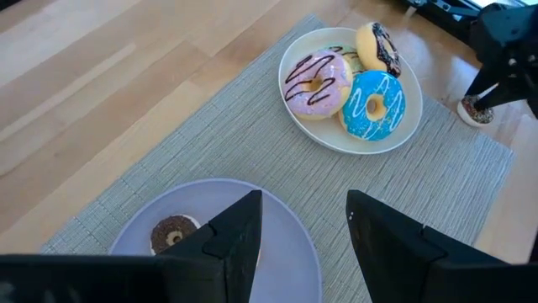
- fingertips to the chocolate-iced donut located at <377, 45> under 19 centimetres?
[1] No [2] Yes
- 1
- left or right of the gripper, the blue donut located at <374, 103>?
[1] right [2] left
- 1
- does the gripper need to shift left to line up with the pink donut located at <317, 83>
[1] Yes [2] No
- 2
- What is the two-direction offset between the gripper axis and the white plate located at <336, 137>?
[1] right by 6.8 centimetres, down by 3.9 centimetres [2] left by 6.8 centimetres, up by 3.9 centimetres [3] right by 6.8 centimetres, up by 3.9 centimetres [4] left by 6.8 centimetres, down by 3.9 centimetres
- 1
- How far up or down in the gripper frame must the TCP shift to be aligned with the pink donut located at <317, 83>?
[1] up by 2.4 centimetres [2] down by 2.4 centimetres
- 1
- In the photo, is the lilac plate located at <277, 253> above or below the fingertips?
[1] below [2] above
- 1
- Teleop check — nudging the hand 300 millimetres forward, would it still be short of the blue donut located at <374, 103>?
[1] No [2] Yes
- 1
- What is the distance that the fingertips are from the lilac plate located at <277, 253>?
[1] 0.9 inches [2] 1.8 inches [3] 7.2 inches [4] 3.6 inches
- 3
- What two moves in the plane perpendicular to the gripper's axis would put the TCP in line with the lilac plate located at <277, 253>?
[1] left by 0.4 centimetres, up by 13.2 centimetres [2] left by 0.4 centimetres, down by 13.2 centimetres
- 2
